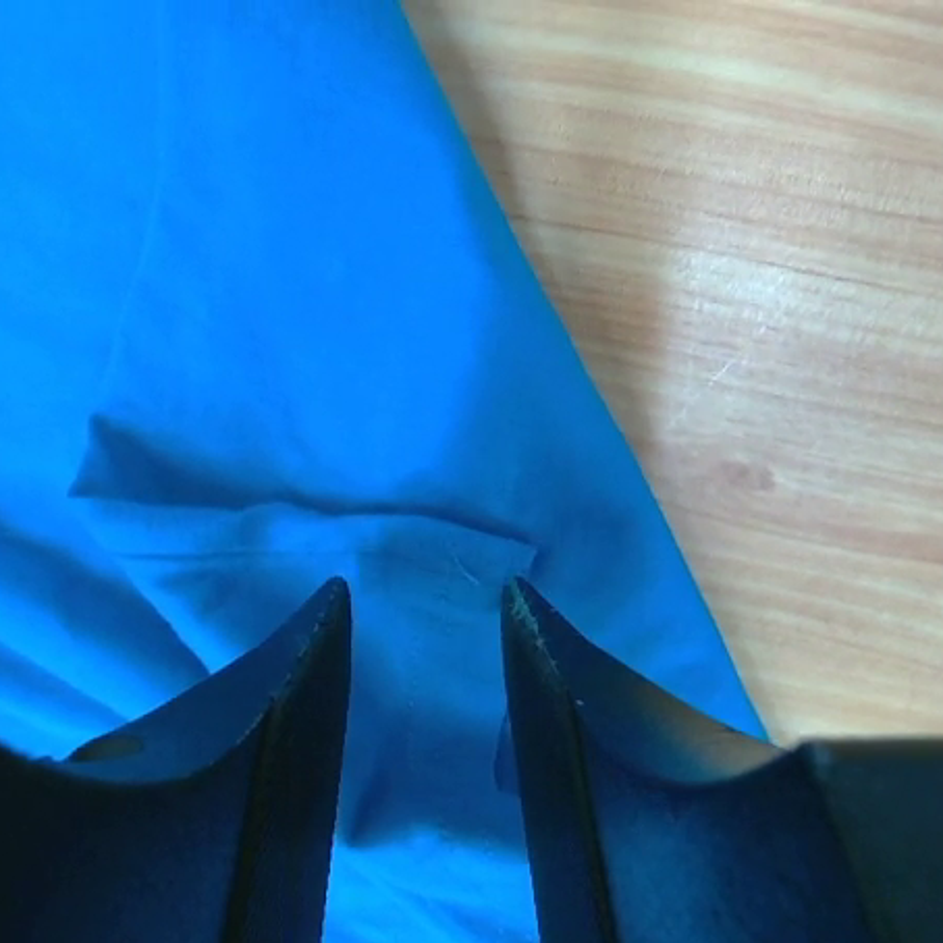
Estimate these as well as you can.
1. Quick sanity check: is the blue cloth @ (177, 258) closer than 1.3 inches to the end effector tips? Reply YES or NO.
NO.
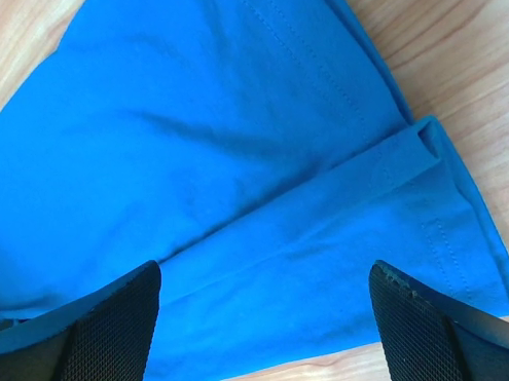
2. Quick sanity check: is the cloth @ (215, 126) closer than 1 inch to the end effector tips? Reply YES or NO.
NO.
